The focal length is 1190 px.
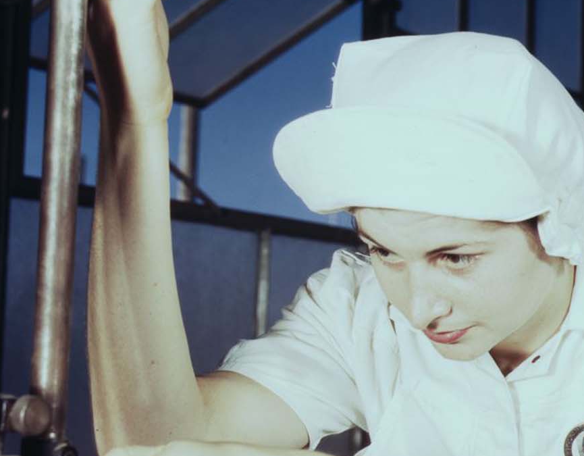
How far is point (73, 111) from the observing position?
32.6 inches

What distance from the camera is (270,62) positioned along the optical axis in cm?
294

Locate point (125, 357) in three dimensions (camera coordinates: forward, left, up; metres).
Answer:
(1.20, 0.17, -0.13)

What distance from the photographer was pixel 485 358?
4.12ft

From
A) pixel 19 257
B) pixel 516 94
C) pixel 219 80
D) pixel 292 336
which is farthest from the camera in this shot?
pixel 219 80

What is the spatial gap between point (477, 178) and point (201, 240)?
169cm

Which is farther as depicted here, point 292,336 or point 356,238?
point 356,238

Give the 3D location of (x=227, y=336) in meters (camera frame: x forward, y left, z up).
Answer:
(2.74, 0.15, -0.25)

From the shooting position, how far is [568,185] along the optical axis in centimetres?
111

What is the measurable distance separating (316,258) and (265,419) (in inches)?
67.7

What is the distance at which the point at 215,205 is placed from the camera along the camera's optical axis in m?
2.72

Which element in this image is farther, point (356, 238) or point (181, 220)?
point (356, 238)

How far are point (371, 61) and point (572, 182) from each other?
0.76ft

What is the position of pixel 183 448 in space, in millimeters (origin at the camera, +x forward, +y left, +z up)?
(839, 77, -156)

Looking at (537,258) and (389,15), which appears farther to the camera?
(389,15)

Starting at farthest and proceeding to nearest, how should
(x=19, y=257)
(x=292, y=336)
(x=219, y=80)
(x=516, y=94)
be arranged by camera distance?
1. (x=219, y=80)
2. (x=19, y=257)
3. (x=292, y=336)
4. (x=516, y=94)

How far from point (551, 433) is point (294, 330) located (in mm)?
337

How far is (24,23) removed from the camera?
7.47 ft

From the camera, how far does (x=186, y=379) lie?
1.22 metres

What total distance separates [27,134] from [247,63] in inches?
28.8

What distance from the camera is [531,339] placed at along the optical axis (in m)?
1.28

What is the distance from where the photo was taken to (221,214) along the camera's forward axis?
272 cm

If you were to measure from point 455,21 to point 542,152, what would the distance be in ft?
8.72
